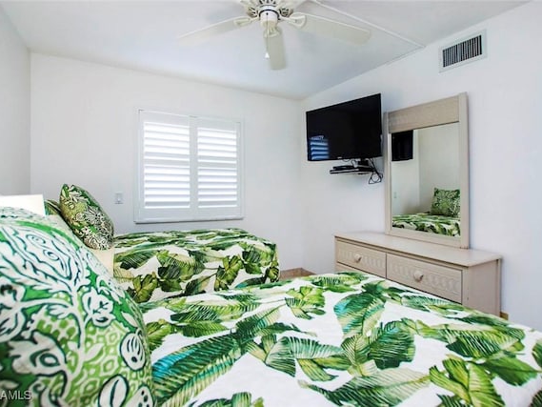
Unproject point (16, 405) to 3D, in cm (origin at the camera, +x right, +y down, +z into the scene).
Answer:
(-37, 30, 43)

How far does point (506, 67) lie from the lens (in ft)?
6.78

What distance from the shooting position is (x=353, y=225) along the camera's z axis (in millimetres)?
3378

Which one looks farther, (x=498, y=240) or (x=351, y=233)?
(x=351, y=233)

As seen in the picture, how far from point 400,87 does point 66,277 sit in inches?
121

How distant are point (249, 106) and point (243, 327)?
3291mm

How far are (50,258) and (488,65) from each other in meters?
2.84

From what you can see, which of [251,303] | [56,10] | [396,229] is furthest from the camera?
[396,229]

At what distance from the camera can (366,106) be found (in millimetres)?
2831

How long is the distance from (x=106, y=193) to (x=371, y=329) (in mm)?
2989

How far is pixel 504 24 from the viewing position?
207 cm

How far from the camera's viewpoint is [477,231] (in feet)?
7.42

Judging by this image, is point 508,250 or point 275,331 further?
point 508,250

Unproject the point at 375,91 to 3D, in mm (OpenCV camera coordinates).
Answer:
(1115, -1194, 3085)

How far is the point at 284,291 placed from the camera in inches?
54.1

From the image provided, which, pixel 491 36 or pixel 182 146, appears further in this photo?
pixel 182 146

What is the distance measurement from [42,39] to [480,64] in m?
3.58

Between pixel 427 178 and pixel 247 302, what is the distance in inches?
81.6

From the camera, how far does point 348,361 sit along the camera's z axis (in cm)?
81

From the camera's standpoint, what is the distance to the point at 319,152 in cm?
337

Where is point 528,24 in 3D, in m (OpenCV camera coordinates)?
(1.73, -1.21, 1.96)

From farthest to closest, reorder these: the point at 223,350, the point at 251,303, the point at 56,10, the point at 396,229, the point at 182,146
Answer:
the point at 182,146, the point at 396,229, the point at 56,10, the point at 251,303, the point at 223,350

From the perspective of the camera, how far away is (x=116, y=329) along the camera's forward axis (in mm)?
586
